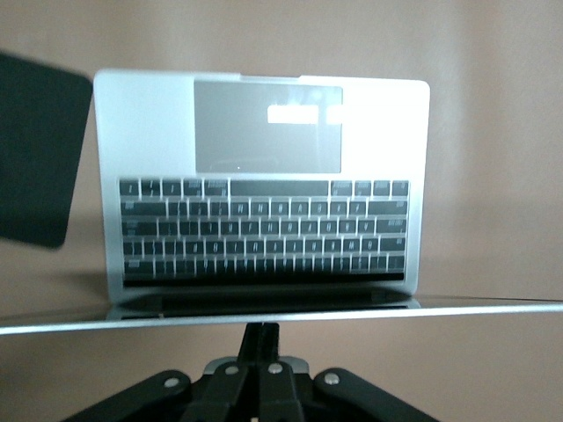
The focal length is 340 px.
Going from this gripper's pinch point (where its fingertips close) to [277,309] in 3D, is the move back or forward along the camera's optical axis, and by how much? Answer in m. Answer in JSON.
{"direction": "forward", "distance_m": 0.163}

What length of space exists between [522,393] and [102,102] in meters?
0.531

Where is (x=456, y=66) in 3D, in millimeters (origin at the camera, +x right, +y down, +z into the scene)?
(166, -144, 327)

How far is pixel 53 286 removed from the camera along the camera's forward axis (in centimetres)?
31.2

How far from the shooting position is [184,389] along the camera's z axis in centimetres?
10.8

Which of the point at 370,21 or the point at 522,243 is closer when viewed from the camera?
the point at 370,21

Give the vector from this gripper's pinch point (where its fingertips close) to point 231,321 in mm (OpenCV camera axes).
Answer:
(-35, 31, 133)

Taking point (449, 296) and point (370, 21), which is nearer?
point (370, 21)

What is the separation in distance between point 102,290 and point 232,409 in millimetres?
272

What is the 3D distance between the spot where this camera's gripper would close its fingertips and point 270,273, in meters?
0.164

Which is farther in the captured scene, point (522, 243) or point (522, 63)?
point (522, 243)

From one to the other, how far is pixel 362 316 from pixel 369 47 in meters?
0.249

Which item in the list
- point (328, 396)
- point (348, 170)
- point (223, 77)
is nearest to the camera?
point (328, 396)

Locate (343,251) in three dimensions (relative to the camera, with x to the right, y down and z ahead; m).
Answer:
(0.058, 0.035, 0.334)

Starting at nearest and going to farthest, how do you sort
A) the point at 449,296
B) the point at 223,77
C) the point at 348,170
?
the point at 223,77, the point at 348,170, the point at 449,296

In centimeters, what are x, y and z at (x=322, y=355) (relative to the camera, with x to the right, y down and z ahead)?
(4.0, 14.6, 35.3)

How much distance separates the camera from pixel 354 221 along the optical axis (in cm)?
33.2

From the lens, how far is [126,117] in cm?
29.6

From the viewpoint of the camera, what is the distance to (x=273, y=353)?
13.2 centimetres

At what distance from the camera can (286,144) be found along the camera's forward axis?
1.032ft

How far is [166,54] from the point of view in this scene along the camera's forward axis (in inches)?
11.73

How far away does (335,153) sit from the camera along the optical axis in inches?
12.64

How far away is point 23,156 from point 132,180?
0.095 meters

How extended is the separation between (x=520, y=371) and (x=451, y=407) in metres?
0.088

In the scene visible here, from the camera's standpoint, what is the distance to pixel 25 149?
0.968ft

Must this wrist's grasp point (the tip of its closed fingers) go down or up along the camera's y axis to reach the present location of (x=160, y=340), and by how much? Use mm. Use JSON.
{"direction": "down", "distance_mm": 61}

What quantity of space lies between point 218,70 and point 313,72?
8.6 centimetres
